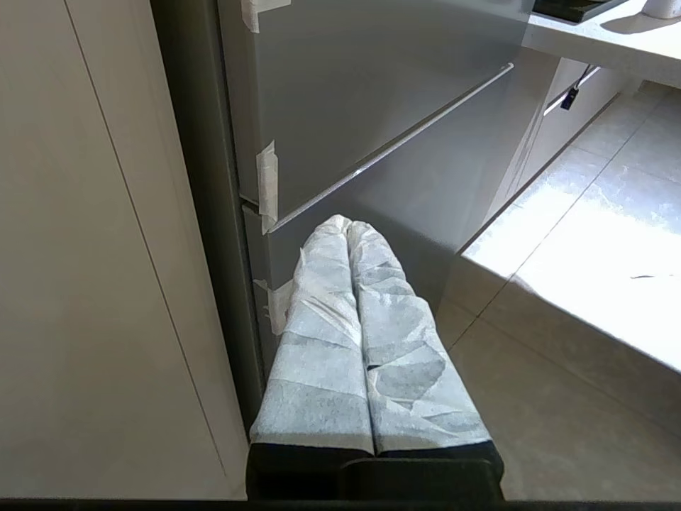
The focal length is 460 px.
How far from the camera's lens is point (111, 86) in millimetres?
370

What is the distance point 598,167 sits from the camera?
1912 mm

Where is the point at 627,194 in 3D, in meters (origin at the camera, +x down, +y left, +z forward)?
(-0.229, -1.076, 1.814)

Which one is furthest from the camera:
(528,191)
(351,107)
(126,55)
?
(528,191)

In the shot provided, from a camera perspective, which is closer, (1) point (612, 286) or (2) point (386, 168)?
(2) point (386, 168)

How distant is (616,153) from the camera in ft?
6.522

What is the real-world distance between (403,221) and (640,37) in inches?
19.27

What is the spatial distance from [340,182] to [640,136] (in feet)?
6.687

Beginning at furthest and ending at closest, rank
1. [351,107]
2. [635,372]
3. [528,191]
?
[528,191] > [635,372] > [351,107]

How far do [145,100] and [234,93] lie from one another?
0.081 metres

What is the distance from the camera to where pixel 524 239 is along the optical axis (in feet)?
5.287

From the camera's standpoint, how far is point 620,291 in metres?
1.497

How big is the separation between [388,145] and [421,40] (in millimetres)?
129

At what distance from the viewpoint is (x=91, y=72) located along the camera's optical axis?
1.162 ft

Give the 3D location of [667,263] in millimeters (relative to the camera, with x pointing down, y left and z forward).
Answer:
(27, -1081, 1602)

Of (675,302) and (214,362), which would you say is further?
(675,302)

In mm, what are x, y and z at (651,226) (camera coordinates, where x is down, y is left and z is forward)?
(-102, -1099, 1713)

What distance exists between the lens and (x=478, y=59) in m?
0.694

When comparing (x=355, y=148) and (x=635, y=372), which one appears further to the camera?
(x=635, y=372)

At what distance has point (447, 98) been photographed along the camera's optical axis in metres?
0.677

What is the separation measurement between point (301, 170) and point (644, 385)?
1.228 metres

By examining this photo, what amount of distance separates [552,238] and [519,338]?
459mm

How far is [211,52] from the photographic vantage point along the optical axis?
37.4 centimetres
